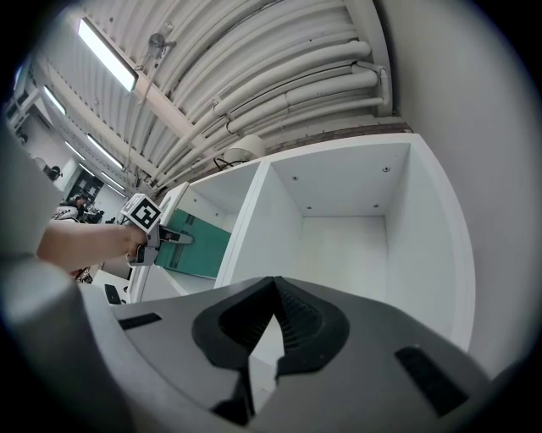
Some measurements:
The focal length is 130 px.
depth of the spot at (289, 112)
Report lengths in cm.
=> 70.9 cm.
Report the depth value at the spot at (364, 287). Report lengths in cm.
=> 26.2 cm.
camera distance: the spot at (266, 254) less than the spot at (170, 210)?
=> Yes.
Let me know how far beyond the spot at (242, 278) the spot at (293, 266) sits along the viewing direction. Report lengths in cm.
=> 17.6 cm.
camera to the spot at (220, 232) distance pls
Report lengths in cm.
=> 42.1 cm.
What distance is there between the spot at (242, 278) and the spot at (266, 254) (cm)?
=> 6.8 cm.
